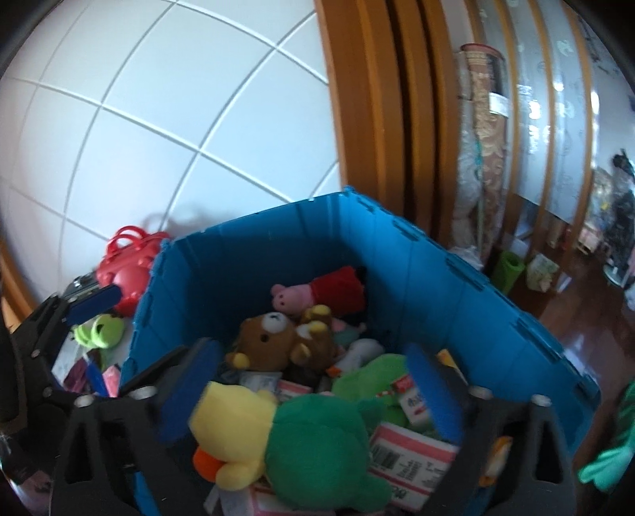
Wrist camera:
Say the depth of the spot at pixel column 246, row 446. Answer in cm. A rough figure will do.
14 cm

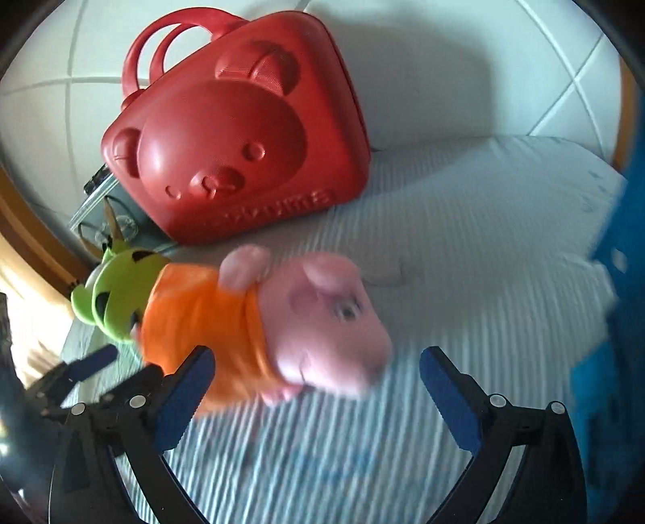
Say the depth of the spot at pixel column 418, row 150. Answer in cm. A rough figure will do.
30 cm

